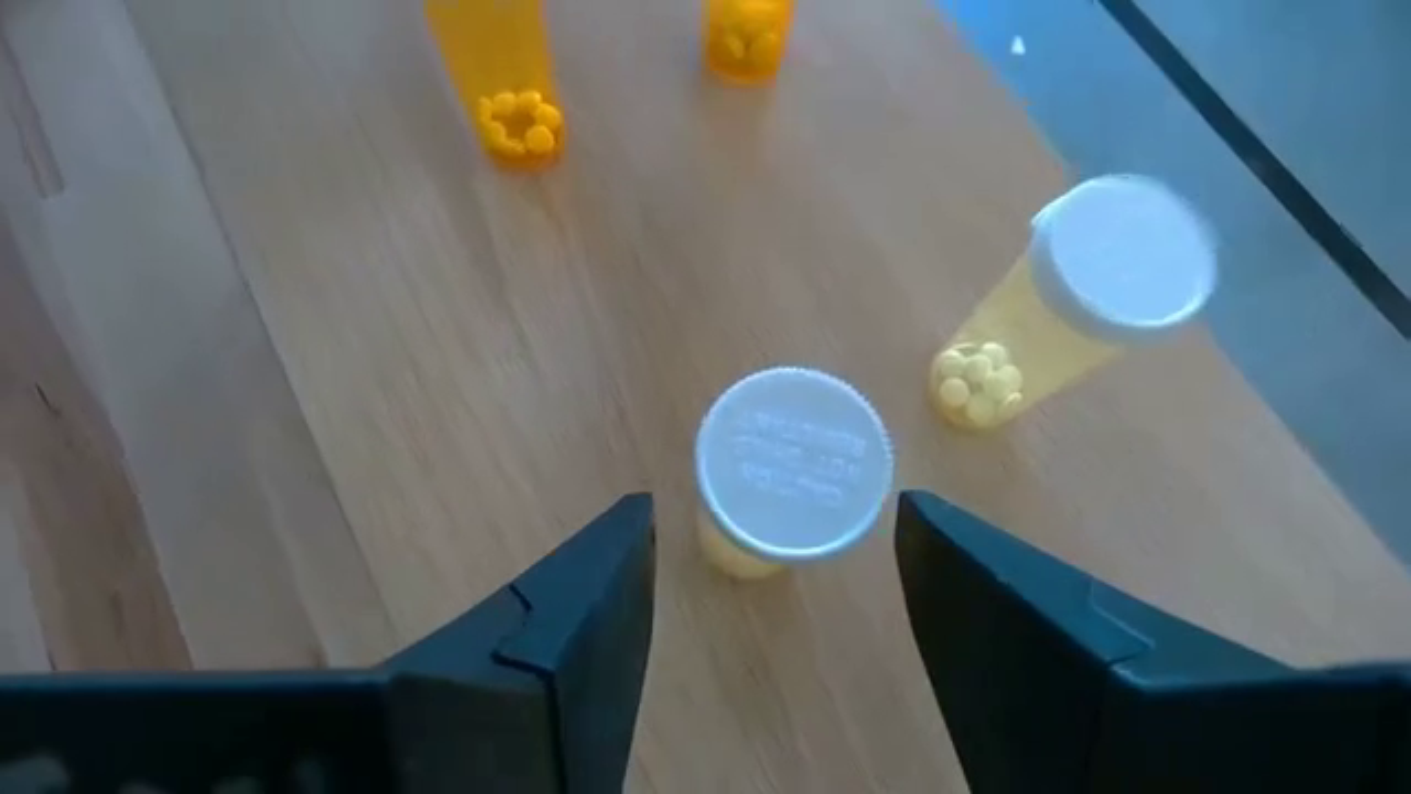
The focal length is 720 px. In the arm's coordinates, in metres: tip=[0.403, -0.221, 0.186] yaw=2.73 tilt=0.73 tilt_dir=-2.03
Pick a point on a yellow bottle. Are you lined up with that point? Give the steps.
Yellow bottle: pixel (788, 470)
Where the gripper would land if lowered vertically: (788, 518)
Error right in the picture ~ -0.003 m
Error up in the picture ~ 0.003 m
Picture right, in the arm's axes = (cos(yaw), sin(yaw)) = (cos(2.73), sin(2.73)) = (-0.916, 0.400)
Picture up, in the arm's axes = (-sin(yaw), cos(yaw)) = (-0.400, -0.916)
Move = error right * picture right + error up * picture up = -0.003 * (-0.916, 0.400) + 0.003 * (-0.400, -0.916) = (0.002, -0.004) m
Target = tip + move = (0.403, -0.221) + (0.002, -0.004) = (0.405, -0.225) m
Length of the move = sqrt(0.002**2 + (-0.004)**2) = 0.004 m
Lined up (within 0.02 m)? 0.004 < 0.02, so yes
